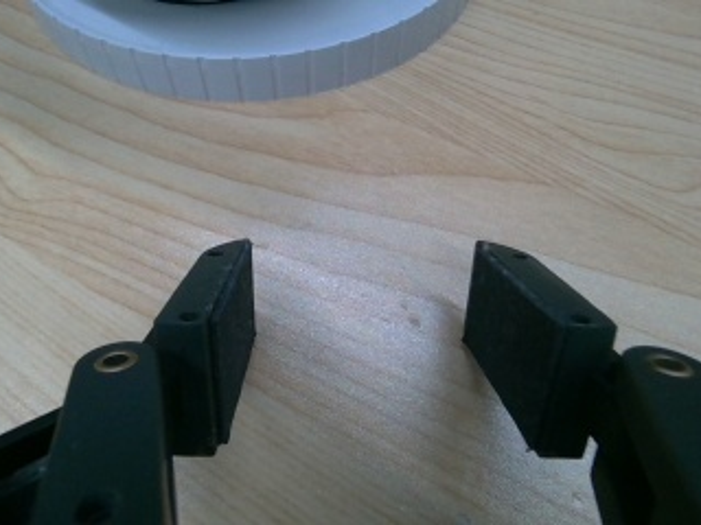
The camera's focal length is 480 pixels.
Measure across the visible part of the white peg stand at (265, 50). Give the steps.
True size: about 11.5 cm
Opposite edges: (62, 50), (423, 50)
Apparent size = 423 - 62 = 361 px
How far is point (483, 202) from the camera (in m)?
0.126
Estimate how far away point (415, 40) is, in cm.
14.8
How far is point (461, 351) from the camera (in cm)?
10.7
